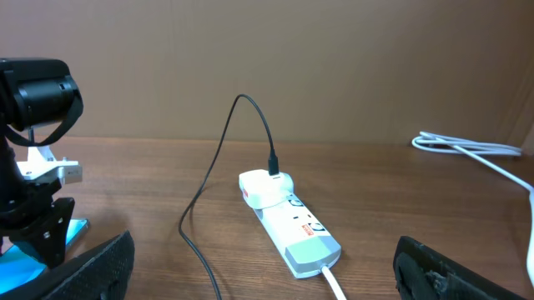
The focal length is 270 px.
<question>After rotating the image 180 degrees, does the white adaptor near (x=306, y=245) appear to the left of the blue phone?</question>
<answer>yes</answer>
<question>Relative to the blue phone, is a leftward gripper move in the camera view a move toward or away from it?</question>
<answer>toward</answer>
